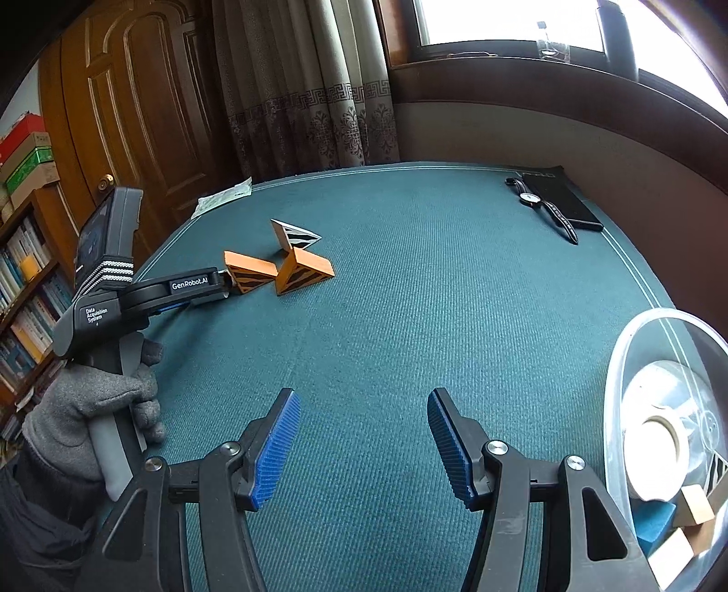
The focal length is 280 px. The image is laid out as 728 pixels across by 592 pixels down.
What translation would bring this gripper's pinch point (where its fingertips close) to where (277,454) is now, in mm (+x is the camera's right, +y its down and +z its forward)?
(-32, 11, -42)

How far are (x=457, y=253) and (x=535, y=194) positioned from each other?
0.706 ft

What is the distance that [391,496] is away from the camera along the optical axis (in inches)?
5.04

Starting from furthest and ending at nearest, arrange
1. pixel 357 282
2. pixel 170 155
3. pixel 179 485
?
1. pixel 170 155
2. pixel 357 282
3. pixel 179 485

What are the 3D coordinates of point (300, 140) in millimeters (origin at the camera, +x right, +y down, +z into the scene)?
(-202, -561, 729)

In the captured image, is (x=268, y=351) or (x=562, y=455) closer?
(x=562, y=455)

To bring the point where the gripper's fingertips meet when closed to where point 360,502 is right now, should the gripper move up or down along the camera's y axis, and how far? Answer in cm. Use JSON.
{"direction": "down", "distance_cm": 6.2}

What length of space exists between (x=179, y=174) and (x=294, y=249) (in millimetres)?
1009

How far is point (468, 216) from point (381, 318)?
7.43 inches

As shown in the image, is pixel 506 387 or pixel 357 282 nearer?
pixel 506 387

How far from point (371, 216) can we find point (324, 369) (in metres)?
0.22

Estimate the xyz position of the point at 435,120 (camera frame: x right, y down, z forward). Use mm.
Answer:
(170, -488, 543)

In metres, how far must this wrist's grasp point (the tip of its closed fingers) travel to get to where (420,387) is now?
0.05

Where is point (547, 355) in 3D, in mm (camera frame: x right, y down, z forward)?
(128, 25, 167)

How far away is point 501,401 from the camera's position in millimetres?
154

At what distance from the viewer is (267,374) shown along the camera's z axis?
0.20 meters

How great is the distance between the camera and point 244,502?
0.06 metres

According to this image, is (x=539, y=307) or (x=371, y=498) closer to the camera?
(x=371, y=498)

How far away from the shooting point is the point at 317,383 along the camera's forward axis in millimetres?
185

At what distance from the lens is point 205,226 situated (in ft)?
1.44

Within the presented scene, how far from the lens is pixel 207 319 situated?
0.25m

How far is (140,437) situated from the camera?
140mm

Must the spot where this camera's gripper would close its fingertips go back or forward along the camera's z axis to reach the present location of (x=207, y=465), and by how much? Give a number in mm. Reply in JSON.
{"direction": "back", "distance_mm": 64}

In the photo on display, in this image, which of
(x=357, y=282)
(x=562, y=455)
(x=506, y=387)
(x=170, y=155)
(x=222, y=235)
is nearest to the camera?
(x=562, y=455)

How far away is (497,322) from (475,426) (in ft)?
0.42

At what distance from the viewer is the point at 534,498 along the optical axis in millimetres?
62
